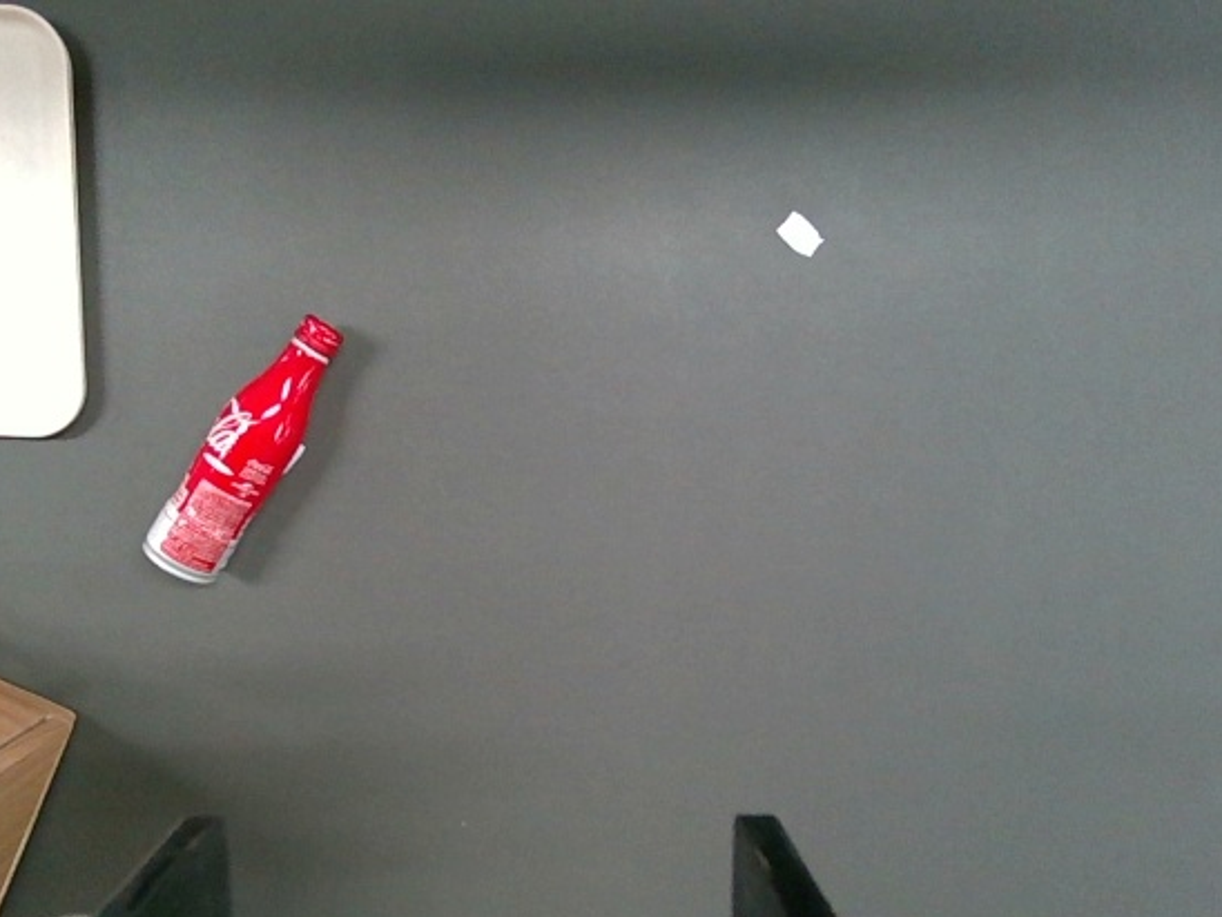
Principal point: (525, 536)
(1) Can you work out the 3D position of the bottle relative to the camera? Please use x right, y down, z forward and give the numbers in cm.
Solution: -16.6, -5.5, 52.9
